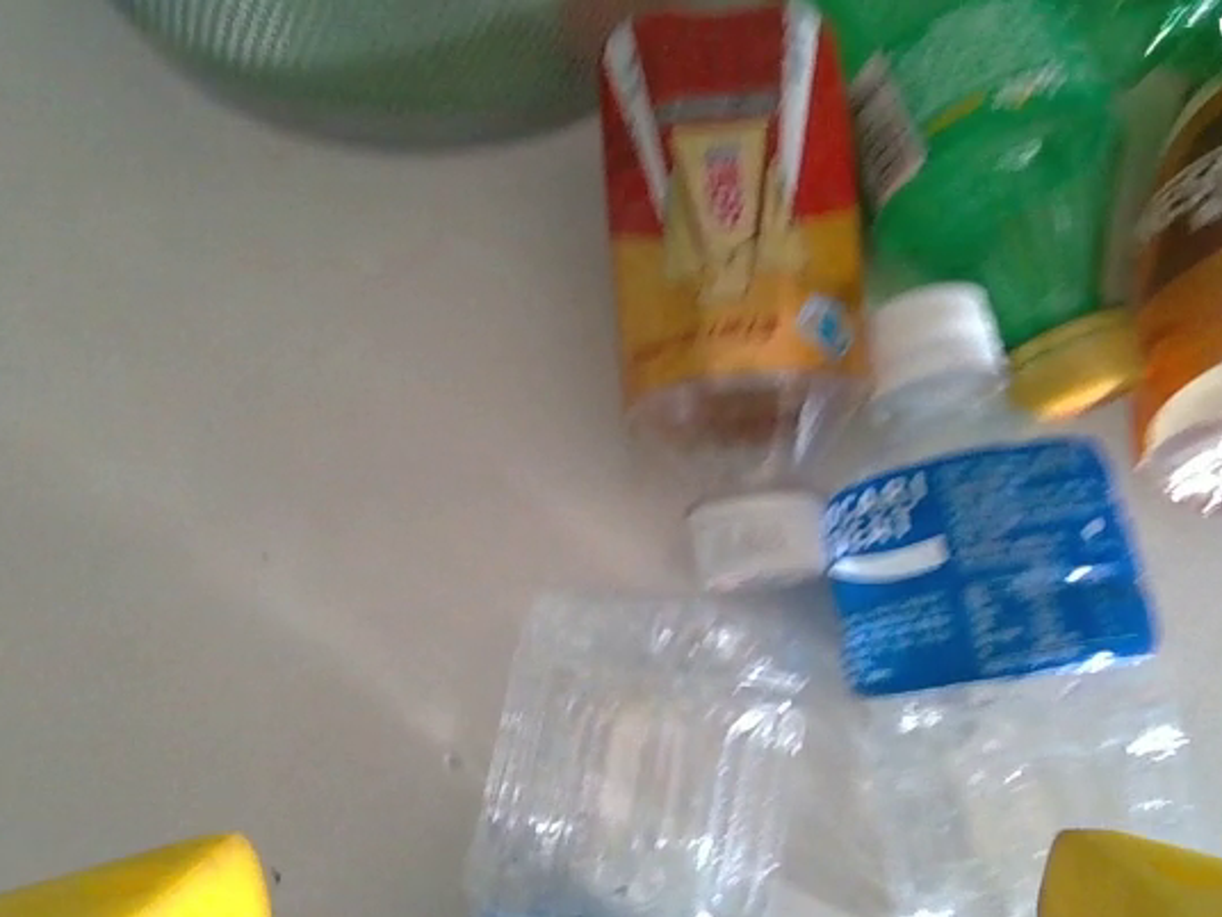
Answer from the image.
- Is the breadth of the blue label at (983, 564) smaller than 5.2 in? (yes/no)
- yes
